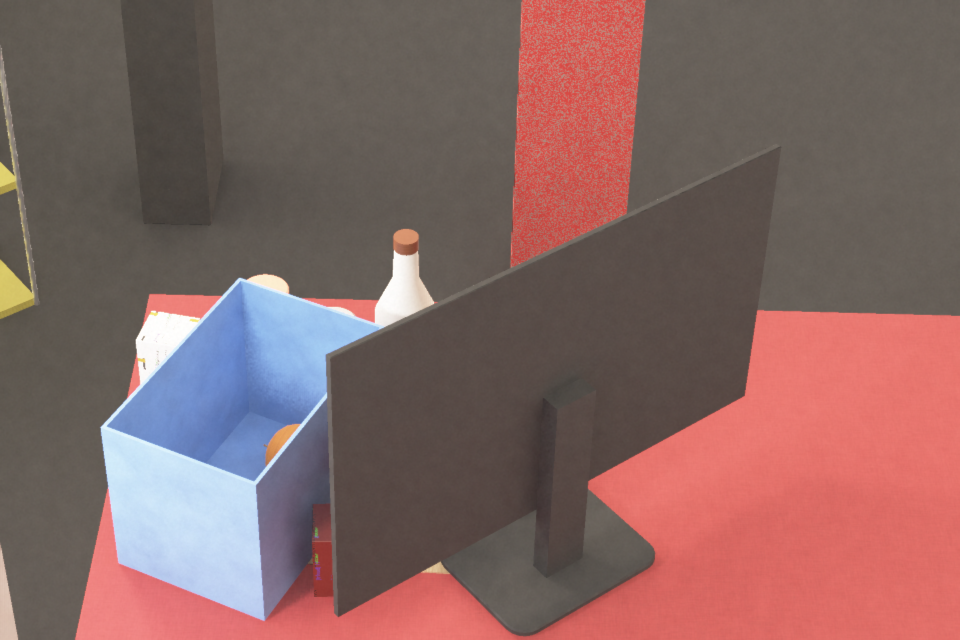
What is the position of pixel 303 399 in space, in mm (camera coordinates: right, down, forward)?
(-222, 100, 2550)

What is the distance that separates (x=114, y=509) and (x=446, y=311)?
21.31 inches

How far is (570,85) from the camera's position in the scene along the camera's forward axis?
12.732ft

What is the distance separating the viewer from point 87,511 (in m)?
3.687

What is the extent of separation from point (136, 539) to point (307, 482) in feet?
0.703

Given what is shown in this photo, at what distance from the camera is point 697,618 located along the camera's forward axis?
236.8 cm

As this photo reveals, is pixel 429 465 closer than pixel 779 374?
Yes

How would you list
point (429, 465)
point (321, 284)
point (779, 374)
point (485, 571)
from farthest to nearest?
point (321, 284) > point (779, 374) > point (485, 571) > point (429, 465)

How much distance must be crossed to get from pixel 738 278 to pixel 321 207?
215.3cm

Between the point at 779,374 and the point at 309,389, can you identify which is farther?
the point at 779,374

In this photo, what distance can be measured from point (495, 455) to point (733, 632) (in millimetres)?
367

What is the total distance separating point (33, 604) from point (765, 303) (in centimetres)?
160.8

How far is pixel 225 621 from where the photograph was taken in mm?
2347

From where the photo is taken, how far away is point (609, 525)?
8.079 feet

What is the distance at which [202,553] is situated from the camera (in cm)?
232.2

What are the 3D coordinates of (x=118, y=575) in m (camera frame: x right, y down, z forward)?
(-0.427, 0.302, 2.397)

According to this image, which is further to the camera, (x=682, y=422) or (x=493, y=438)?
(x=682, y=422)

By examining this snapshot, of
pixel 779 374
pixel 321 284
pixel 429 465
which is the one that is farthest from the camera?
pixel 321 284

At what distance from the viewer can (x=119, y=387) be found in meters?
3.944

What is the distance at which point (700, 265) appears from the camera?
2292 millimetres

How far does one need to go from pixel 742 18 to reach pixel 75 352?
6.397 ft

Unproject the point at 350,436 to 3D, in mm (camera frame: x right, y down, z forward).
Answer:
(-131, 118, 2060)

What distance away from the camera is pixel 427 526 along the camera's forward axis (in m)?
2.231
